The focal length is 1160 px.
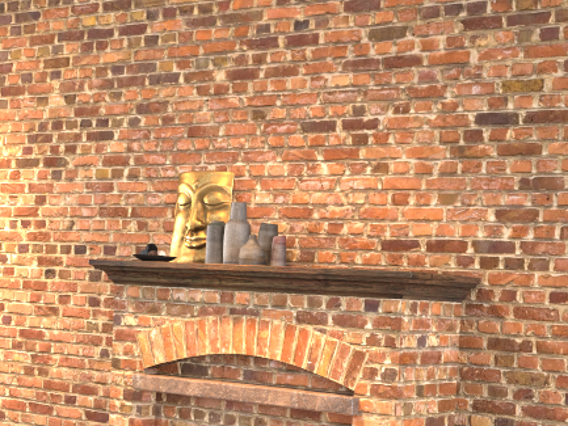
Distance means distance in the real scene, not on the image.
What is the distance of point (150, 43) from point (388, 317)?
2.62 meters

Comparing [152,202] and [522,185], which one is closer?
[522,185]

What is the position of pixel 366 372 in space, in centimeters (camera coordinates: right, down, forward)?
(37, 73, 526)

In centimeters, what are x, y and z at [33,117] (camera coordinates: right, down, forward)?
(-156, -58, 761)

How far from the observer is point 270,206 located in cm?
639

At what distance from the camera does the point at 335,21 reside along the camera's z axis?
6.23m

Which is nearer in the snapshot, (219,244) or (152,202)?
(219,244)

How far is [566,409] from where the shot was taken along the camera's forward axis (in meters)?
5.22

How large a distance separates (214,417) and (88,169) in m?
2.04

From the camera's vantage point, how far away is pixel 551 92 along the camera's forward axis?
5.43 meters

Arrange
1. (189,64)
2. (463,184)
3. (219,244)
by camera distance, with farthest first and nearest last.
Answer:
(189,64), (219,244), (463,184)

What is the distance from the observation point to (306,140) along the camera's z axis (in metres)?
6.28

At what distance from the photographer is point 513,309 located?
214 inches

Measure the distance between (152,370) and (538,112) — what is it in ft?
7.86

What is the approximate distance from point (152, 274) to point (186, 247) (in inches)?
23.3

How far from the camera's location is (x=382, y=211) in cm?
594

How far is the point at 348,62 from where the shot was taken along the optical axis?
6.16m

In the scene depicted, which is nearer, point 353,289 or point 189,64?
point 353,289

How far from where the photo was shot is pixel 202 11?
680 centimetres

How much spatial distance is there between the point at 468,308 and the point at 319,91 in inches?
57.6

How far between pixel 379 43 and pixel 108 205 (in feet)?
6.75

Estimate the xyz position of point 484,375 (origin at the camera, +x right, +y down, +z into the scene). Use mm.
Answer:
(962, 776, 5496)

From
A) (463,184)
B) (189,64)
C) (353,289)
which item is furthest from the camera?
(189,64)
